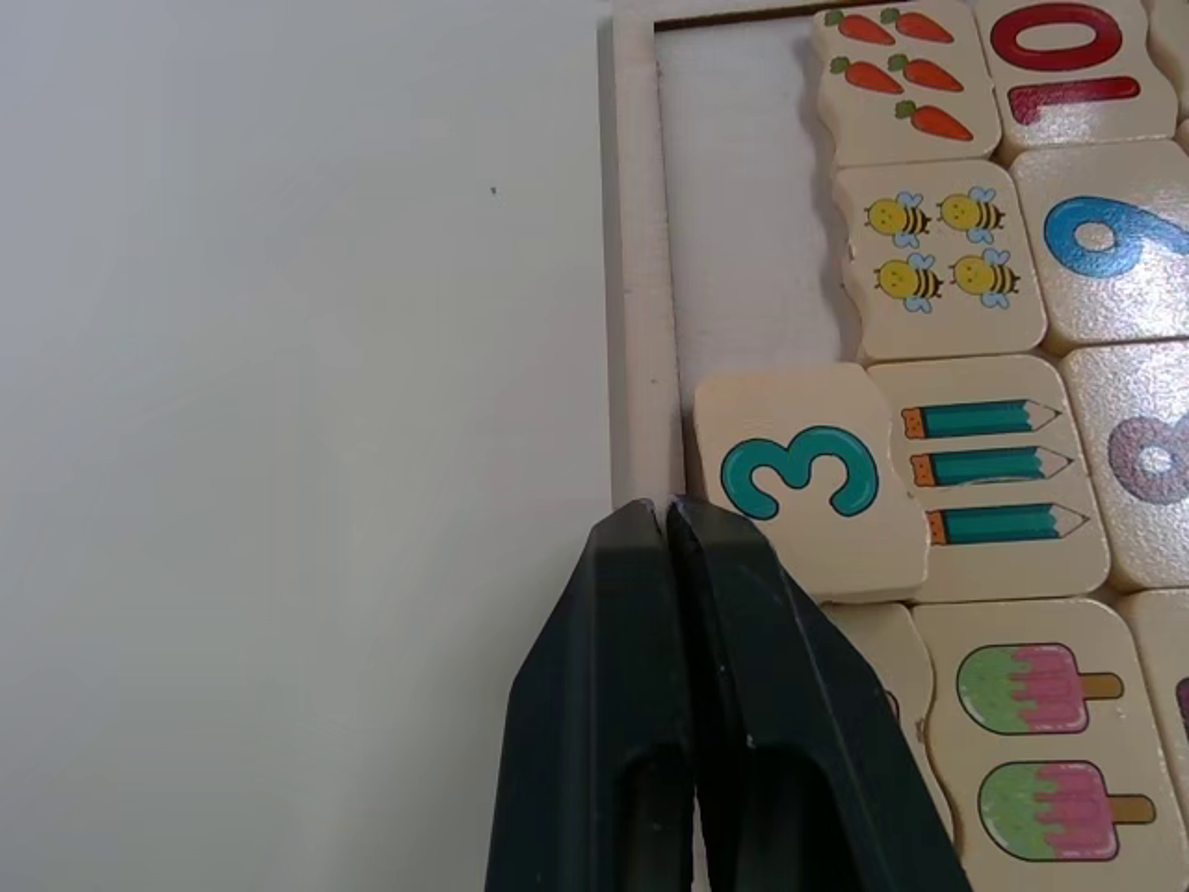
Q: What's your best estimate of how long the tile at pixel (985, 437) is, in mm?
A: about 35 millimeters
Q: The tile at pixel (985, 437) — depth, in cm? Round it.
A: about 10 centimeters
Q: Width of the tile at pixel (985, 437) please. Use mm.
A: about 24 millimeters
